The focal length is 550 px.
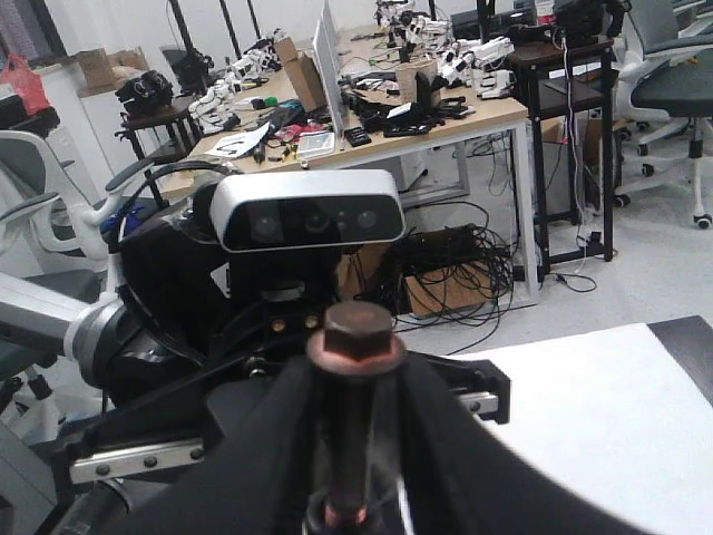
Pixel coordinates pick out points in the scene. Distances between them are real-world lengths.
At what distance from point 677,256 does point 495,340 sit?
81.5 centimetres

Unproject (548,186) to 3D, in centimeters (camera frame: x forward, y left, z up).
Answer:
(240.8, -84.0, 24.6)

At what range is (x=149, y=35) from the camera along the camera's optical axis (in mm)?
3796

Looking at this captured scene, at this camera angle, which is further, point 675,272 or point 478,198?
point 478,198

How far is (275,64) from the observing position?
123.62 inches

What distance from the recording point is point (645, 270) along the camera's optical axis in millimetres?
2073

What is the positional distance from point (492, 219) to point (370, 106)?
0.989m

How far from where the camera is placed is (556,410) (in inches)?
26.11

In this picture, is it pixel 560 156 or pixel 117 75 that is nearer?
pixel 560 156

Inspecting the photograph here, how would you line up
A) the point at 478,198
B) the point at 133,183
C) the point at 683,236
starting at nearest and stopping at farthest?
the point at 683,236 → the point at 133,183 → the point at 478,198

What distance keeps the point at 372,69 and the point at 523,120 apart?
112.4 cm

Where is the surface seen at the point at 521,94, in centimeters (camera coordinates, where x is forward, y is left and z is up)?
(190.2, -57.0, 51.5)

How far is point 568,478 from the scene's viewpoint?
581 millimetres

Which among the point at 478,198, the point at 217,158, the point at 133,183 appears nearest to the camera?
the point at 217,158

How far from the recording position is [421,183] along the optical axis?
126.22 inches

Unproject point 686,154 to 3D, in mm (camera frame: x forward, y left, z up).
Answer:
(2641, -1580, 423)

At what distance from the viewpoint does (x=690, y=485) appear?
1.780 ft

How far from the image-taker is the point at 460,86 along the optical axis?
198.8 centimetres

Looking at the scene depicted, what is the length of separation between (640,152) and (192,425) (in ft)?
10.496

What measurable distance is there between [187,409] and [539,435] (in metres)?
0.543

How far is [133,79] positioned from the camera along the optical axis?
2.371m

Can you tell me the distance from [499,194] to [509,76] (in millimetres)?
1081

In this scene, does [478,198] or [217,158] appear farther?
[478,198]
